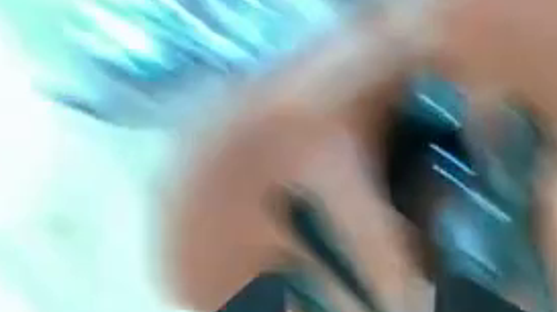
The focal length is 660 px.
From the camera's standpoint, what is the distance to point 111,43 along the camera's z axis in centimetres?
30.4

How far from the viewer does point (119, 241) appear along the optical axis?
11.86 inches

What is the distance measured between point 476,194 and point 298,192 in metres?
0.079

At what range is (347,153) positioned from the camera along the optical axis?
0.303m

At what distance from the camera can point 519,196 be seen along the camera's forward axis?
0.298 meters

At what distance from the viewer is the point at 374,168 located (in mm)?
303

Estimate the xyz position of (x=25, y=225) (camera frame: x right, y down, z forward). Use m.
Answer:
(-0.114, 0.032, 0.300)

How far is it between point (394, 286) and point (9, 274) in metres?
0.176

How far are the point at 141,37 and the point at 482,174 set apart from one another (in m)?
0.164

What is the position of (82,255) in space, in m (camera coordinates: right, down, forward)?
(-0.088, 0.046, 0.300)

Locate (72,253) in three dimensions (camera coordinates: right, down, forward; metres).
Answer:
(-0.093, 0.045, 0.300)

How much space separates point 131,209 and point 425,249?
0.442 feet

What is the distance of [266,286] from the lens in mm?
99

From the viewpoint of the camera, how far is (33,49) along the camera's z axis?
305mm

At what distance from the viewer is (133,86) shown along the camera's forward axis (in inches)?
12.01

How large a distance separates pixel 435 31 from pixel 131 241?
0.528 feet

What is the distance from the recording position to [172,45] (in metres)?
0.304

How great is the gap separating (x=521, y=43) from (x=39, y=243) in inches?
8.89
